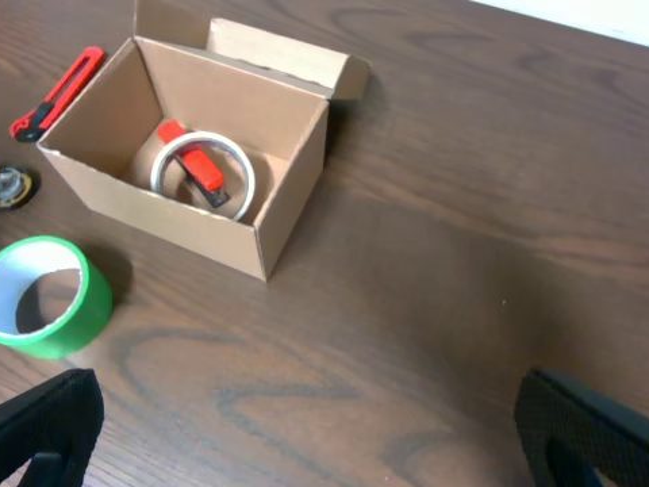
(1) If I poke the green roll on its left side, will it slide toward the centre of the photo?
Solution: Yes.
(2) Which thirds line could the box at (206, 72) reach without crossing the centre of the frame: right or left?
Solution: Left.
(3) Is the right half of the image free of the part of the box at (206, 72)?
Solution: Yes.
